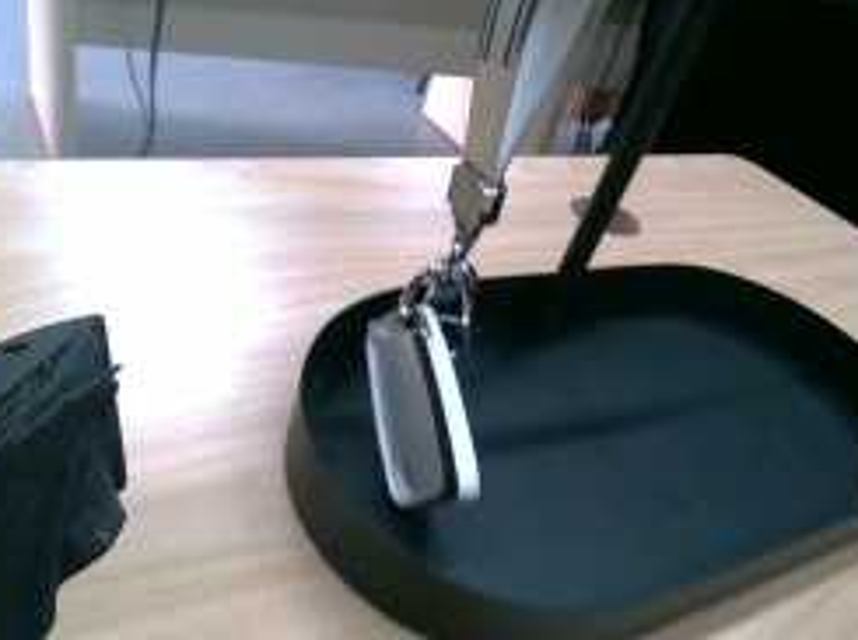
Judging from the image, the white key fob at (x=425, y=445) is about 2.5 in long.
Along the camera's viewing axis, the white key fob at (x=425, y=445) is 9.5 in out.
